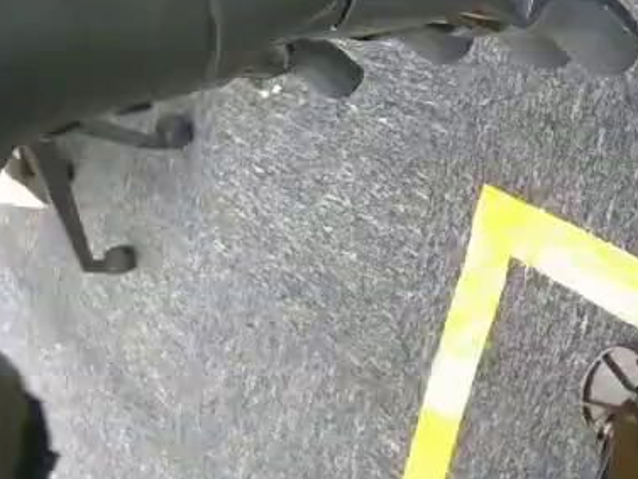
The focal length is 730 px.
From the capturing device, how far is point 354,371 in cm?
67.1

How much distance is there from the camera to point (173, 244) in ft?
2.866

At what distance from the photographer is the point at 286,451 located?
2.489 ft

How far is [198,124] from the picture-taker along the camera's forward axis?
81.4cm

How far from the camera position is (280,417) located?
75.9cm

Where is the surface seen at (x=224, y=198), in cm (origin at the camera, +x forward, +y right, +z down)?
(79.1, -9.4, -4.3)

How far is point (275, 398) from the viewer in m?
0.763

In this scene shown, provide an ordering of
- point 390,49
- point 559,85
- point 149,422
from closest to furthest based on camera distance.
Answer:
1. point 559,85
2. point 390,49
3. point 149,422

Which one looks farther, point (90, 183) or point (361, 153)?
point (90, 183)

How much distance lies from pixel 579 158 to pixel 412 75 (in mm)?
168

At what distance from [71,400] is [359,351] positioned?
59.1 cm

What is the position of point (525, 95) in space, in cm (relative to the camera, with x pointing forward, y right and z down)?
(50.2, 14.7, -10.3)

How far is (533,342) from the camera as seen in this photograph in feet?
1.705

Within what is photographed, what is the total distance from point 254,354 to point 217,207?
0.160 meters

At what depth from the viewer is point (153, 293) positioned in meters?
0.920

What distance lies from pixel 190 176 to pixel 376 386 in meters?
0.329

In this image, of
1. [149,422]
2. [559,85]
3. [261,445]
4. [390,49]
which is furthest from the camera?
[149,422]

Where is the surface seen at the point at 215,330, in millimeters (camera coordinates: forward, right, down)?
(830, -107, 99)

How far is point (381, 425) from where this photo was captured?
2.141ft

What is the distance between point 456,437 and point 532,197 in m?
0.212

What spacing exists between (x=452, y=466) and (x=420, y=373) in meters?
0.080

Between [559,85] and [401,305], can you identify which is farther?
[401,305]

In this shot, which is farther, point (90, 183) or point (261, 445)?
point (90, 183)
